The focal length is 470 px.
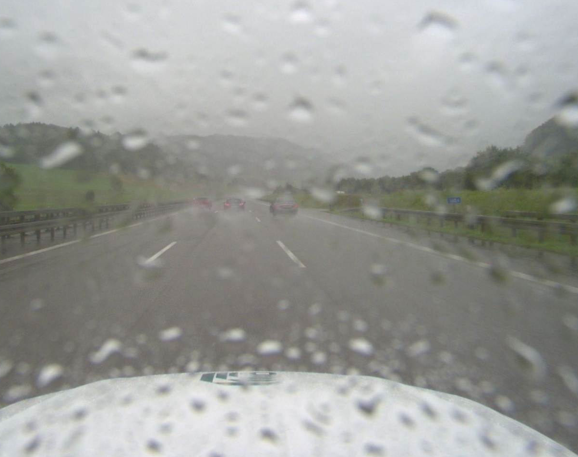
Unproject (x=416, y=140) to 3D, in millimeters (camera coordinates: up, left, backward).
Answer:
(3760, -5195, -20262)

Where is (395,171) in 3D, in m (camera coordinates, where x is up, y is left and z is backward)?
(2.50, -4.32, -20.43)

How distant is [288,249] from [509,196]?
45.1 ft

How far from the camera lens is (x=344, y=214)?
36.0 meters

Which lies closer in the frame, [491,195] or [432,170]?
[432,170]

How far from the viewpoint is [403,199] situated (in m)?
35.0

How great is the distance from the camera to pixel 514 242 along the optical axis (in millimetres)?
14936

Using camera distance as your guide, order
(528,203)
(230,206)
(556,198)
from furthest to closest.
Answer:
(230,206), (528,203), (556,198)

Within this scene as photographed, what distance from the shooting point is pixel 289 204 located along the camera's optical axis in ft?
110

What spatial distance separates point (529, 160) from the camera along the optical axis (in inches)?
2925

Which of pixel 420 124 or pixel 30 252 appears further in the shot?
pixel 420 124

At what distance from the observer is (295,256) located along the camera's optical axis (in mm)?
11684

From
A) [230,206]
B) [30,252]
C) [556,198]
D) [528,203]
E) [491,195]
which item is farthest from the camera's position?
[230,206]

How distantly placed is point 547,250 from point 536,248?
0.29m

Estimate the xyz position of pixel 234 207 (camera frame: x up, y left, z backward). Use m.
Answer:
(1.82, 4.77, -37.63)

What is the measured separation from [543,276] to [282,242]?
7.75 metres

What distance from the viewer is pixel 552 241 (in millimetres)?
13967

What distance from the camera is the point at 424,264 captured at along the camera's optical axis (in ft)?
66.7

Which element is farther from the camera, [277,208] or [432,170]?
[277,208]

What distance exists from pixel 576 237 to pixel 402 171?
312 inches

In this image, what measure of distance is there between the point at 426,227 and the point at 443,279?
2281 millimetres

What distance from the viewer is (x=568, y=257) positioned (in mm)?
12554

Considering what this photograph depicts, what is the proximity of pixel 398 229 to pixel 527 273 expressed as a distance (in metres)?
11.3
